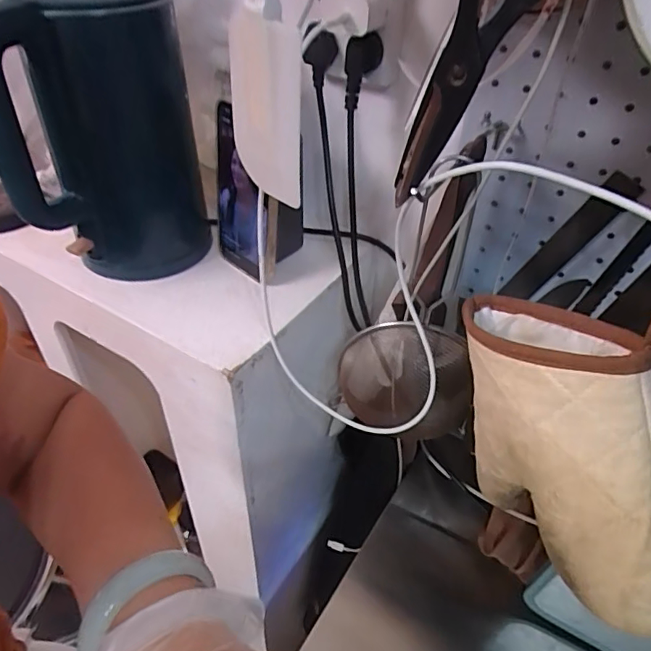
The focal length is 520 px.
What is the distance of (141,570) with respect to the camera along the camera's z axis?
8.78 inches

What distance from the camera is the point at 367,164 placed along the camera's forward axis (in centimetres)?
55.9

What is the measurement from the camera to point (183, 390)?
499 mm

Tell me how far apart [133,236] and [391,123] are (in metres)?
0.273

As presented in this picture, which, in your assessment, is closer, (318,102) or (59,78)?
(59,78)

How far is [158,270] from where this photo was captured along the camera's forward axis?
1.752ft

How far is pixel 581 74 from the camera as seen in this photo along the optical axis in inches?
15.47

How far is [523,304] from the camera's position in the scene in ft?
1.230

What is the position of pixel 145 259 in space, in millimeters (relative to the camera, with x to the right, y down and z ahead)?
(-180, -65, 519)

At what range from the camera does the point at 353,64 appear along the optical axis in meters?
0.456

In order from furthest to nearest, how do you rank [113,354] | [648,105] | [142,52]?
[113,354], [142,52], [648,105]

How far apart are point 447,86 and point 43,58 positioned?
0.314 metres

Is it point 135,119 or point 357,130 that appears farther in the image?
point 357,130

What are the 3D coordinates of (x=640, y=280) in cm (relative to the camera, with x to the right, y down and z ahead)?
(26.7, -3.8, 45.5)

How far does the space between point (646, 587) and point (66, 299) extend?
541 millimetres

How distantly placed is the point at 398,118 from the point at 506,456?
1.066 ft

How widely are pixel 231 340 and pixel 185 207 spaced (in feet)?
0.552

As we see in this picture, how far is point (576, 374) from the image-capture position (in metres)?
0.300

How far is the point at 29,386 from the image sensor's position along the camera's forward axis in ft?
1.029

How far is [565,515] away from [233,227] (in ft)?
1.256

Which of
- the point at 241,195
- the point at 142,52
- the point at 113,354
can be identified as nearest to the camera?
the point at 142,52

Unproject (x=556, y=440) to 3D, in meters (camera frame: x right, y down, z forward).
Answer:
(0.139, 0.070, 0.320)

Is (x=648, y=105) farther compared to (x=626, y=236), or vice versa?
(x=626, y=236)
